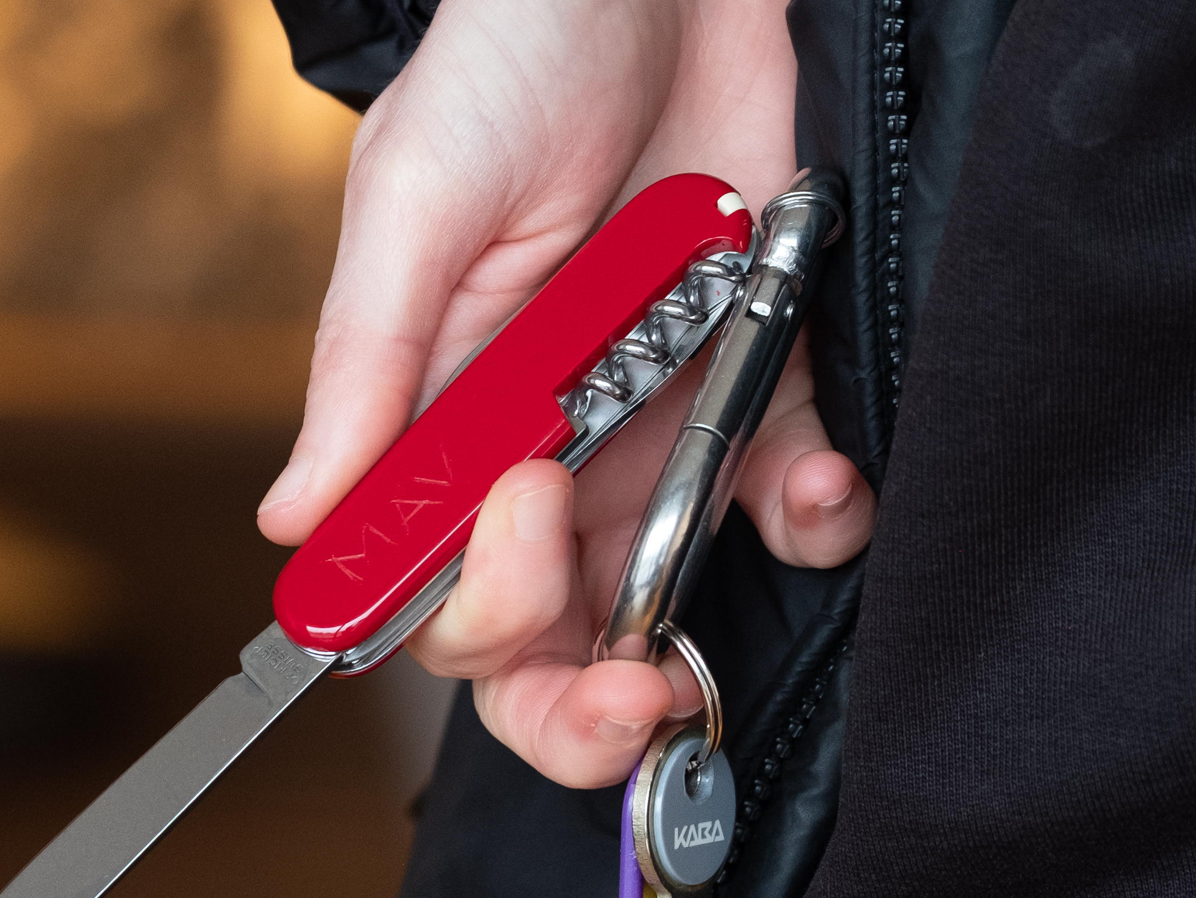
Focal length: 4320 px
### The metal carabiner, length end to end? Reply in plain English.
Looks like 2.9 inches.

